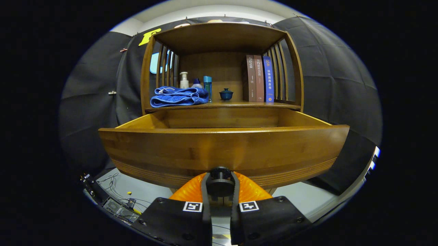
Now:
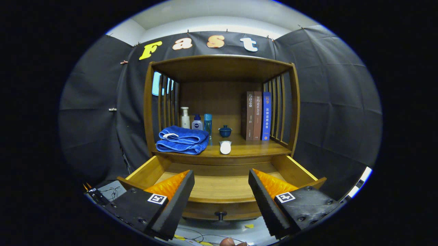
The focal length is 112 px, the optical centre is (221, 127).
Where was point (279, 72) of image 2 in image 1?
[275, 39]
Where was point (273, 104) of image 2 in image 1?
[275, 69]
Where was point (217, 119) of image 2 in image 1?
[217, 85]
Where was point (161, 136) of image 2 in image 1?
[157, 92]
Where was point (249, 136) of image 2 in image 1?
[252, 97]
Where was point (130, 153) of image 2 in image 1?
hidden
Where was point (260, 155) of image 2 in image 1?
[265, 106]
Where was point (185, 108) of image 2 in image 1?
[184, 73]
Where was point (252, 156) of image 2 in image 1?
[257, 106]
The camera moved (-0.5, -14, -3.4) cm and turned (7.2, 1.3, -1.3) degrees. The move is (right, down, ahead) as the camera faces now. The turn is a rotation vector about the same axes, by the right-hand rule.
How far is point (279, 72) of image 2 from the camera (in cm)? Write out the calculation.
In image 1: (275, 39)
Lens distortion: too large to triangulate
Depth by eye ≈ 39.8 cm
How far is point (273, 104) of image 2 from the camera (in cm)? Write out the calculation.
In image 1: (275, 69)
Lens distortion: too large to triangulate
Depth by eye ≈ 51.0 cm
